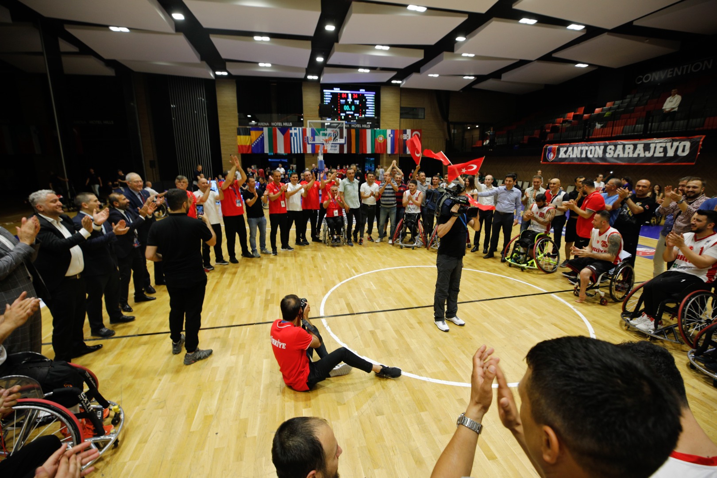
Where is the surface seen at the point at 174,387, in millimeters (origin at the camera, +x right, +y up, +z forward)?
(-1669, -1340, 2928)

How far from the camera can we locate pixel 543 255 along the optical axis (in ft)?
19.5

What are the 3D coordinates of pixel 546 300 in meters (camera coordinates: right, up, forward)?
(2.76, -0.90, 4.75)

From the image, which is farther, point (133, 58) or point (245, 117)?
point (245, 117)

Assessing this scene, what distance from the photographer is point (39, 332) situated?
2627 millimetres

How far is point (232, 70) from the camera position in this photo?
13.1m

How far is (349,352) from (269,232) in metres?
6.96

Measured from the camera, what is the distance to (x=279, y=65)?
12875 millimetres

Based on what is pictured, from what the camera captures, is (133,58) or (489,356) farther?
(133,58)

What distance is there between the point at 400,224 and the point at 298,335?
17.8 ft

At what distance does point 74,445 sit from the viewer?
192 centimetres

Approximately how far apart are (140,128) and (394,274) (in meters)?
13.7

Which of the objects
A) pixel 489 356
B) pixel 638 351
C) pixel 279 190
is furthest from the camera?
pixel 279 190

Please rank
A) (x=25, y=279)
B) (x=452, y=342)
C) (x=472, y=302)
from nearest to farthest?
(x=25, y=279)
(x=452, y=342)
(x=472, y=302)

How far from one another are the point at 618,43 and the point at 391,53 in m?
6.90

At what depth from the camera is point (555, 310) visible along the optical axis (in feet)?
14.5

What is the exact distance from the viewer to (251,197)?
6.69m

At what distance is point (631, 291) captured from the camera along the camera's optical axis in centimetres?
398

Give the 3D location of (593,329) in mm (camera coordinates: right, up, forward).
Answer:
(2836, -1093, 3906)

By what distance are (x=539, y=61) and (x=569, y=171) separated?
180 inches

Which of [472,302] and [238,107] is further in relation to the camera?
[238,107]

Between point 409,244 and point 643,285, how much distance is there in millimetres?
4593

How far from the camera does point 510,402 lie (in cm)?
95
